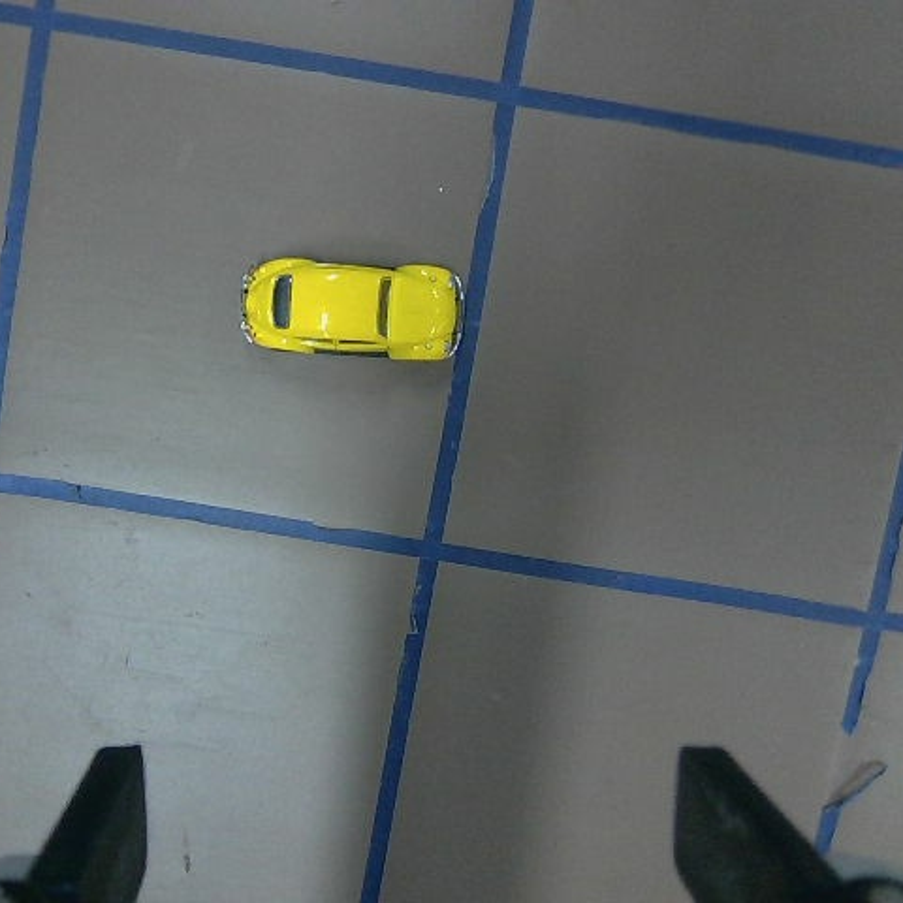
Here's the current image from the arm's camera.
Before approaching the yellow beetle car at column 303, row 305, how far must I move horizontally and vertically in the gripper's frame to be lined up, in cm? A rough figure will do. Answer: 3 centimeters to the left, then 10 centimeters up
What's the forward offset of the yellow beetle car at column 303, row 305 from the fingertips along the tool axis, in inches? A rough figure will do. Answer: about 11 inches
